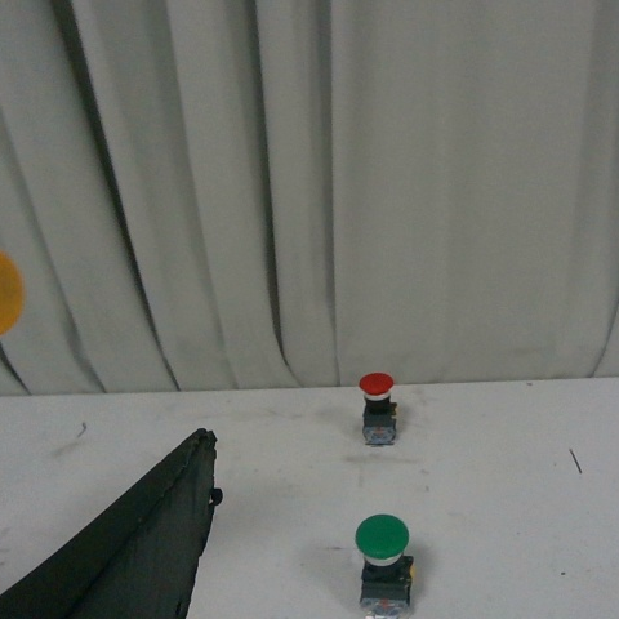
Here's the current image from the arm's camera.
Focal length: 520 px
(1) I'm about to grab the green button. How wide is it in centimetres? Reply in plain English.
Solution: Approximately 3.6 centimeters.
